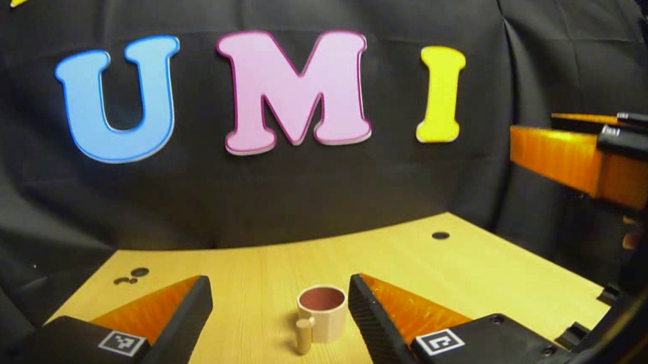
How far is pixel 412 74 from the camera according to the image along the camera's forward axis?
0.65m

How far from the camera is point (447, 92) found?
0.69 metres

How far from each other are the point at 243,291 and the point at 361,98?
57.8cm

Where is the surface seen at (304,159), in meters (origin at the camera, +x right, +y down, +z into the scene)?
(-0.047, -0.063, 0.654)

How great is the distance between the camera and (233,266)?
630mm

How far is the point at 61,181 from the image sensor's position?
44.7 centimetres

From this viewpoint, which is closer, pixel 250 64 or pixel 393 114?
pixel 250 64

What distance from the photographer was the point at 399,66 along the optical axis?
63.4cm

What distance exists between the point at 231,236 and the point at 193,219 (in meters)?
0.12

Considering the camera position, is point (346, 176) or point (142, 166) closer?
point (142, 166)

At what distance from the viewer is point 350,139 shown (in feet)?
2.16

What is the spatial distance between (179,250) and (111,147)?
0.38 m

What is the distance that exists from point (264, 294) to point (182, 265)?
10.11 inches

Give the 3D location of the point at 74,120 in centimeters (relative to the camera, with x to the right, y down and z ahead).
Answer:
(-58.7, -15.7, 42.7)

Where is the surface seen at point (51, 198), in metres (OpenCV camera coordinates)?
(-0.700, 0.075, 0.441)

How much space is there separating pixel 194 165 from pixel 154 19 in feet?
1.40

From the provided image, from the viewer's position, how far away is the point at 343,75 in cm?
60.2

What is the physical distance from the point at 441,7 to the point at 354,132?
535 mm

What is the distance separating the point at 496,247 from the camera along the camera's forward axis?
0.62 metres

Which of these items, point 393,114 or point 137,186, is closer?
point 137,186

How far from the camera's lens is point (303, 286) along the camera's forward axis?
1.828ft
